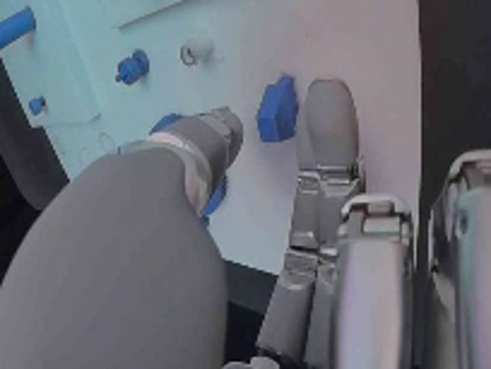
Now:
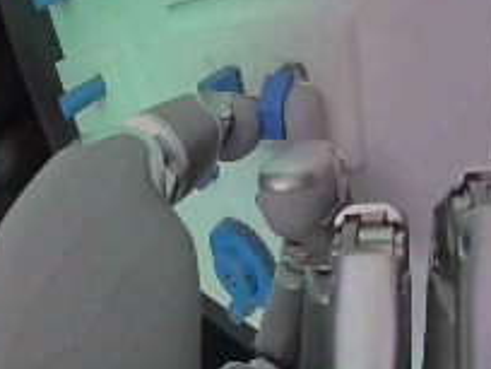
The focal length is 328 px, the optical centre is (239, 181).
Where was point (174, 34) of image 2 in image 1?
out of view
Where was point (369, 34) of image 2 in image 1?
out of view
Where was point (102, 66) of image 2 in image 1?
out of view
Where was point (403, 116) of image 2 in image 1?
out of view
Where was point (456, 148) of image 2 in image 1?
out of view
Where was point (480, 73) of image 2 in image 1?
out of view
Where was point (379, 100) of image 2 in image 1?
out of view
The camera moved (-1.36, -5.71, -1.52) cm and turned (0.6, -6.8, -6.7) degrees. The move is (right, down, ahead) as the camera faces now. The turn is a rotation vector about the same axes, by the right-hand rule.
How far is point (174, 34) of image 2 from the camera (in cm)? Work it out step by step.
Same point in image 1: out of view, so can't triangulate
Depth by eye ≈ 18.1 cm
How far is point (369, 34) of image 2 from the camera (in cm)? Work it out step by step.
Same point in image 1: out of view, so can't triangulate
Depth by eye ≈ 10.9 cm
